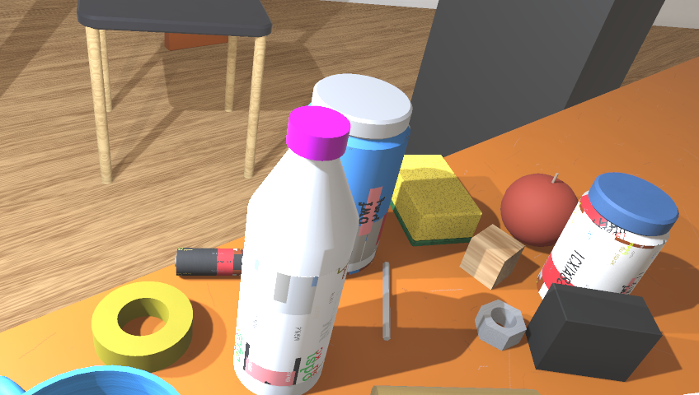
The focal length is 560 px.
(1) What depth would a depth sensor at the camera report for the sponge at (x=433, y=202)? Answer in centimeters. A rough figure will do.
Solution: 49cm.
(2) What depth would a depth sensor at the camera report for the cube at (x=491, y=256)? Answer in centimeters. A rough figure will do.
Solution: 46cm.
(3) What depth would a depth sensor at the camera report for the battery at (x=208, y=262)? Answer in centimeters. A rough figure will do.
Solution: 42cm.
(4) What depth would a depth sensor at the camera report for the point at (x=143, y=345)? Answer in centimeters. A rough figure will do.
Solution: 35cm.
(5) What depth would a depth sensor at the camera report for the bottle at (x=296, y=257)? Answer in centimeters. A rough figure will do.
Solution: 28cm.
